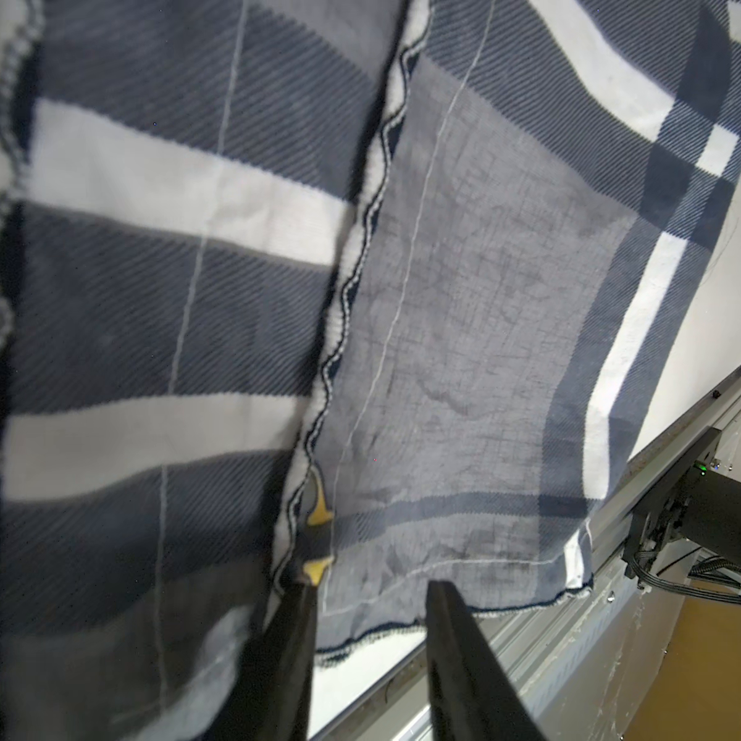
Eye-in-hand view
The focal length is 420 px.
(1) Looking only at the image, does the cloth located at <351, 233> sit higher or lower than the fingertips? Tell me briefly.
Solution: In the image, the cloth located at <351, 233> appears higher than the fingertips.
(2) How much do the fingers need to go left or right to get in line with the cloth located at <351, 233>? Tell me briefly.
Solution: Maybe 0.005 metres to the left.
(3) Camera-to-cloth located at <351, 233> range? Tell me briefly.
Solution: 0.088 metres from the camera.
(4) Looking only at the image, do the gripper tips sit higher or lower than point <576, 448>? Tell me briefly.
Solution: The gripper tips are lower in the image.
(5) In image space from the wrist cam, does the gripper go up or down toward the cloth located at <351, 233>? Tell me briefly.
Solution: The gripper should go up.
